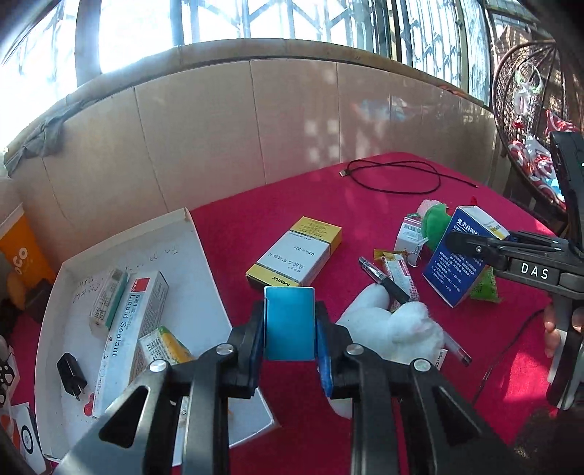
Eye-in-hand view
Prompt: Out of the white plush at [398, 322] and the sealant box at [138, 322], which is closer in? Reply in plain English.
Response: Weighing the white plush at [398, 322] against the sealant box at [138, 322] for camera distance, the nearer is the white plush.

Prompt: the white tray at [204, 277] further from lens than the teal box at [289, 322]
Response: yes

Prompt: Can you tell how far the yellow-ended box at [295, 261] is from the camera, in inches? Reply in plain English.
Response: The yellow-ended box at [295, 261] sits 9.1 inches from the camera.

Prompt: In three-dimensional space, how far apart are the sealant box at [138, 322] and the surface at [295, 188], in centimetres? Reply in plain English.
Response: In the real scene, the sealant box at [138, 322] and the surface at [295, 188] are separated by 33.8 centimetres, point to point.

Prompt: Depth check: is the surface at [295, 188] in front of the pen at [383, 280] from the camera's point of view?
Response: no

